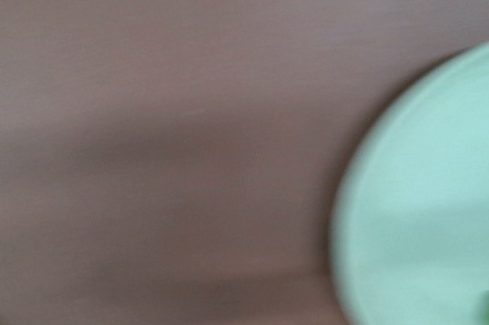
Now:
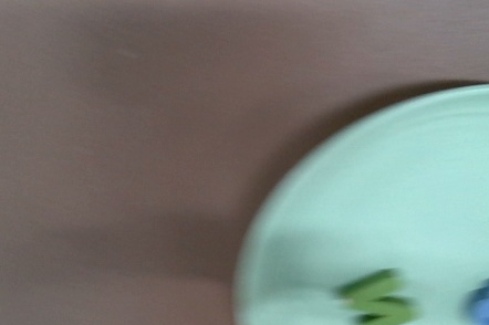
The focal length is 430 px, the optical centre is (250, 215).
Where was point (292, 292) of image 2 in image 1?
[384, 270]
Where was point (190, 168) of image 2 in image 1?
[269, 189]
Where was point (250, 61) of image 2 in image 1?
[295, 89]
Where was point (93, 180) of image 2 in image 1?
[191, 224]
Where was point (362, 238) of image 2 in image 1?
[429, 205]
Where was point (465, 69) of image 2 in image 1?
[467, 41]
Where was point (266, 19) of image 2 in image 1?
[299, 54]
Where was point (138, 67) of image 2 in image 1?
[209, 121]
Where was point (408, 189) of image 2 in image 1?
[455, 151]
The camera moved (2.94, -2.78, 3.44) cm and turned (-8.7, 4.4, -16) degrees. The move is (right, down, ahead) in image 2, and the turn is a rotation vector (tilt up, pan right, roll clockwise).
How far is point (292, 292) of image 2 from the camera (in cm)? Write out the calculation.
Same point in image 1: (384, 270)
Lens distortion: small
Corrected for the turn = (384, 270) rotated by (8.7, -4.4, 16) degrees = (337, 234)
Disparity in y = 234 - 292 = -58 px
Pixels from centre = 234 - 215 = 19 px
Depth = (focal length × move down - pixels from centre × move ahead) / disparity = (430 × (-2.78) - 19 × 3.44) / (-58) = (-1195.4 - 65.36) / (-58) = -1260.76 / (-58) = 21.7 cm
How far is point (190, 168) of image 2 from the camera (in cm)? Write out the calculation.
Same point in image 1: (269, 189)
Lens distortion: small
Corrected for the turn = (269, 189) rotated by (8.7, -4.4, 16) degrees = (252, 125)
Disparity in x = 252 - 190 = 62 px
Pixels from centre = 252 - 250 = 2 px
Depth = (focal length × move right - pixels from centre × move ahead) / disparity = (430 × 2.94 - 2 × 3.44) / 62 = (1264.2 - 6.88) / 62 = 1257.32 / 62 = 20.3 cm
